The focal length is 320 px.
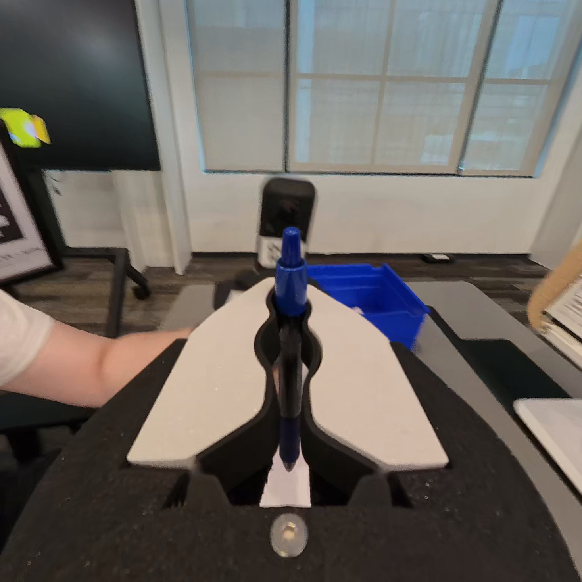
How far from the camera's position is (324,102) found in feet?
8.851

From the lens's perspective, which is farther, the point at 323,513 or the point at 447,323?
the point at 447,323

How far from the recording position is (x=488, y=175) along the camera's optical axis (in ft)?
9.781

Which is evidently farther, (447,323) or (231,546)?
(447,323)

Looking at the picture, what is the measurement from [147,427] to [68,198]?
3452mm

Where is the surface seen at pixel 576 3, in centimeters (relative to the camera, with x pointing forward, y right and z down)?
(251.3, 210.1, -210.0)

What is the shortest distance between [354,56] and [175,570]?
3.171 m

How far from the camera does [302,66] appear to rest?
2.598 metres

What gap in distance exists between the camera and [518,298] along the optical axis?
2441 millimetres

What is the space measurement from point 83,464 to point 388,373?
0.070m

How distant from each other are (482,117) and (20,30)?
3072mm

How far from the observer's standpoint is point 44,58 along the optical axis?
136.4cm

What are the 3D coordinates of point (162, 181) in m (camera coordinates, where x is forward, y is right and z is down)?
(2.397, -0.941, -0.781)

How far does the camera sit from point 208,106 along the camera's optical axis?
8.758 ft

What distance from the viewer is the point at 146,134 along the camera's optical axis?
1.504m

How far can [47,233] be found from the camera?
72.1cm

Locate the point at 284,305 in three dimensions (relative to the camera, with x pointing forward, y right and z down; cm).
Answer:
(11.1, -0.2, 0.6)

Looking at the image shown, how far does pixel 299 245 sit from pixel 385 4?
126.19 inches

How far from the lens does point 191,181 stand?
2.816 meters

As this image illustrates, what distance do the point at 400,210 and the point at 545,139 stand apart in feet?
4.370
